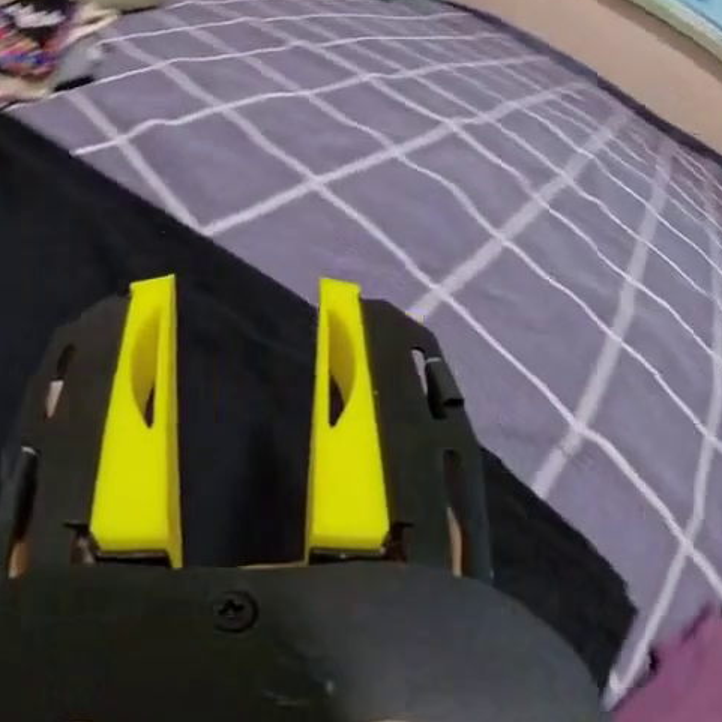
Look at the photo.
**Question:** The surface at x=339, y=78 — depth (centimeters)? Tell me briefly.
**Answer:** 75.4 centimeters from the camera.

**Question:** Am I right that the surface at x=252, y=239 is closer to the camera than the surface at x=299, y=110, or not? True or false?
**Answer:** True.

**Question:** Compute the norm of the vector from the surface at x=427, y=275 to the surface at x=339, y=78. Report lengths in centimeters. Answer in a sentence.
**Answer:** My estimate is 54.8 centimeters.

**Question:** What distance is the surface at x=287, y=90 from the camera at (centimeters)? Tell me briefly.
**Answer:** Maybe 65.8 centimeters.

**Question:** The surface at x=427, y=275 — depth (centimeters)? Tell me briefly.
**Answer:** Approximately 51.0 centimeters.

